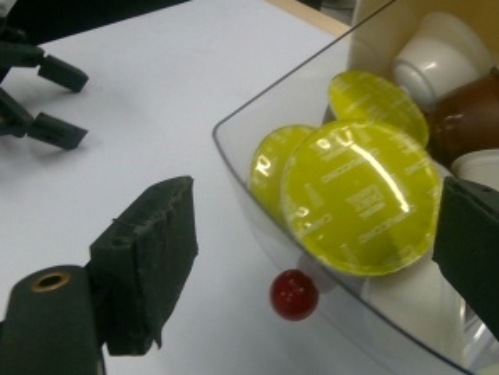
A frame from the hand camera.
Which way across the photo must the white capsule be dragged so that it reaches the small red ball? Answer right or left. Answer: left
would the small red ball travel farther from the camera or closer to it on its way to the white capsule? Answer: farther
